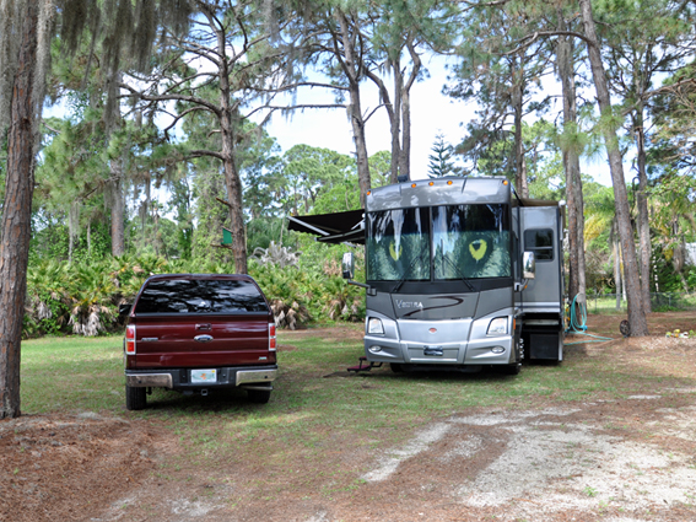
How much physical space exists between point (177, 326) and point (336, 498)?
10.5 ft

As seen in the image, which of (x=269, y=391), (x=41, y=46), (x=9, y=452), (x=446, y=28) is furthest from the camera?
(x=446, y=28)

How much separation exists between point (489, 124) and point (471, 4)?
14.0 meters

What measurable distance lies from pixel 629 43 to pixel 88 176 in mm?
18067

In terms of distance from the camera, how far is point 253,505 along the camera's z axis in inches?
170

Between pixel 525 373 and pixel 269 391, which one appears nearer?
pixel 269 391

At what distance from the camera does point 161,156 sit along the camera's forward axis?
12285 millimetres

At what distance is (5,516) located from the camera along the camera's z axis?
3.99 metres

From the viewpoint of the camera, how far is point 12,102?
651 centimetres

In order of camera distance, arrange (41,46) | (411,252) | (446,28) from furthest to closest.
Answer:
1. (446,28)
2. (411,252)
3. (41,46)

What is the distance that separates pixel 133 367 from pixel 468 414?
13.2ft

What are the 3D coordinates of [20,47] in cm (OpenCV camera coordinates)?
(-366, -239, 652)

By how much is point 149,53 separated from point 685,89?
15603mm

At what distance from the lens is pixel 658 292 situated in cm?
3180

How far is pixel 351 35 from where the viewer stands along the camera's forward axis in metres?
20.2

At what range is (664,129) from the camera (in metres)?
15.4

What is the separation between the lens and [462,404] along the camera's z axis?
7.88 m

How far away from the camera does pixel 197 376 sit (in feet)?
22.3

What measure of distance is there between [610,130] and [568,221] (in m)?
9.67

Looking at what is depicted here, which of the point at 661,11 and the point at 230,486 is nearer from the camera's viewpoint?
the point at 230,486

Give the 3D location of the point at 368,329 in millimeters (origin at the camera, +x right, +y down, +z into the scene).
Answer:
(349, 1153, 9934)

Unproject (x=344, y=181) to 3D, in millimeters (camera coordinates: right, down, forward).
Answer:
(-404, -8605, 63792)

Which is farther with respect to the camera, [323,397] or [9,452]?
[323,397]
